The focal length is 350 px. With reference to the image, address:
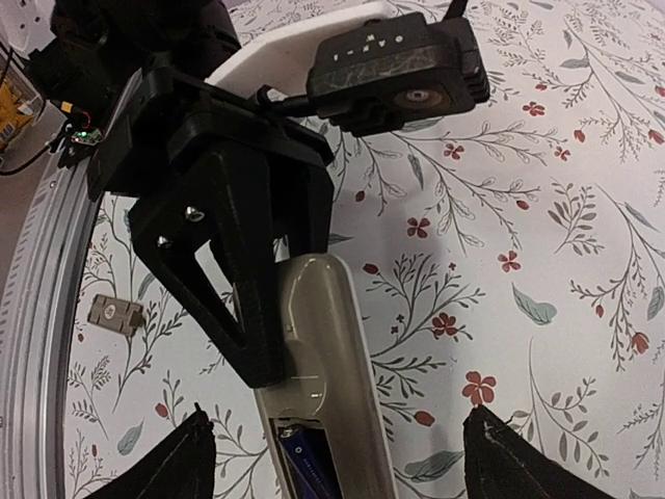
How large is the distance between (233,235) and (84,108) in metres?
0.407

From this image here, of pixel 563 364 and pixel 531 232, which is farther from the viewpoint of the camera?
pixel 531 232

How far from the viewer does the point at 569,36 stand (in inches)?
9.99

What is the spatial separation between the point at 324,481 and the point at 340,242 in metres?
0.130

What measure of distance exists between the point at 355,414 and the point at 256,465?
0.086 m

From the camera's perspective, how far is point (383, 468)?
0.352 feet

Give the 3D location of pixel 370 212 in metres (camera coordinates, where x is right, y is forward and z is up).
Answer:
(0.022, 0.209, 0.020)

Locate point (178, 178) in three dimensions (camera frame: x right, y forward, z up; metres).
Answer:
(-0.053, 0.112, 0.024)

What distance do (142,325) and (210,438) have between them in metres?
0.150

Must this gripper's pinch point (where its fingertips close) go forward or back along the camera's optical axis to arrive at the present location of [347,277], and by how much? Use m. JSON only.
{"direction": "forward", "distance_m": 0.025}

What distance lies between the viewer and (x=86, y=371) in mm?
203

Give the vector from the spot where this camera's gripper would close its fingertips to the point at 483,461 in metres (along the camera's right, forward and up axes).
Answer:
(0.039, -0.016, -0.005)

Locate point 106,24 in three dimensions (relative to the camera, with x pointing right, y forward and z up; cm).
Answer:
(-12.4, 13.9, 12.2)

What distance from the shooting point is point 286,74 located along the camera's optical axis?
0.119 m

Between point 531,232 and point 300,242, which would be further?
point 531,232

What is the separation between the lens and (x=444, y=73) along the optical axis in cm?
8.4

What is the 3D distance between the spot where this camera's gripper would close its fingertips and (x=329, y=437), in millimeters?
17

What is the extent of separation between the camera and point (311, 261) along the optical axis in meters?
0.115

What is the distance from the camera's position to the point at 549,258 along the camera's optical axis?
168 mm

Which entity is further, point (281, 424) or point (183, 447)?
point (281, 424)

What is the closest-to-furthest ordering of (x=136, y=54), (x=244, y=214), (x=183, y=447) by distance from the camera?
(x=183, y=447) → (x=244, y=214) → (x=136, y=54)

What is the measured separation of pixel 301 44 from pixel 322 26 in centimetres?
1.1

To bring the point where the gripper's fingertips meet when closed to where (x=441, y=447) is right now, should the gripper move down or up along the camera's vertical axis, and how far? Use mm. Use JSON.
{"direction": "down", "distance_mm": 39}

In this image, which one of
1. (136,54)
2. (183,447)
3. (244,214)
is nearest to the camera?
(183,447)

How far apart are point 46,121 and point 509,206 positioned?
28.34 inches

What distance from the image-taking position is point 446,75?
0.085 m

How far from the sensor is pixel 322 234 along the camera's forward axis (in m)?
0.140
